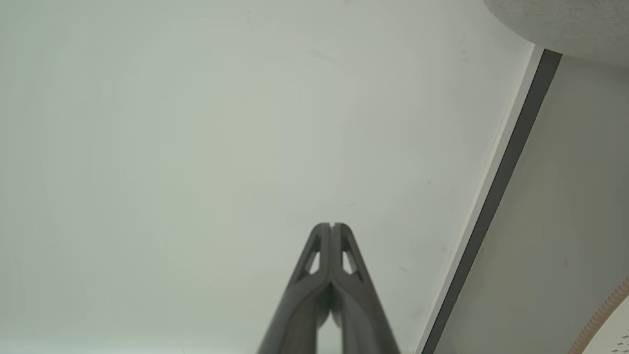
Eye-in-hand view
Operator: How far does the camera sit from pixel (33, 334), in meters? Tell me briefly.
Robot: Maybe 0.920 m.
Operator: What distance is pixel (510, 1) from the camera at, in meters? Tell me briefly.
Robot: Depth: 0.301 m.
Operator: Guess how far pixel (524, 231) is from the lens. Use meters. Answer in a sentence.
Robot: It's roughly 0.655 m from the lens.
Operator: Say which is more distant from the camera: pixel (606, 69) or pixel (98, 322). Answer in a sentence.
Robot: Pixel (98, 322) is the farther one.
Operator: Measure how far pixel (606, 69) and pixel (253, 335) are from each other. Use meters. Tell me briefly.
Robot: Around 1.069 m.
Operator: How far away does pixel (441, 329) sit from the point where this was shot, in meters? Tell me briefly.
Robot: Approximately 0.943 m.
